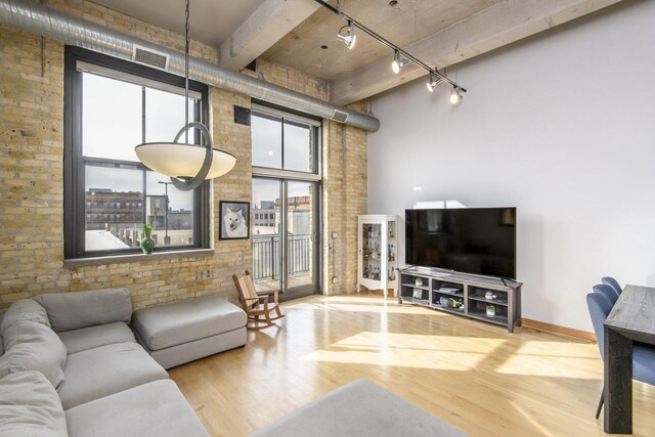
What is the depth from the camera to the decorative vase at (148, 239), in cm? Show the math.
Edge pixels: (150, 224), (146, 254)
Physical span parallel to the image plane ≈ 36.1 cm
Apparent span = √((150 - 146)² + (254 - 224)²) = 30 px
Focal length ≈ 310 px
Depth = focal length · physical span / apparent span = 310 · 36.1 / 30 = 373.0 cm
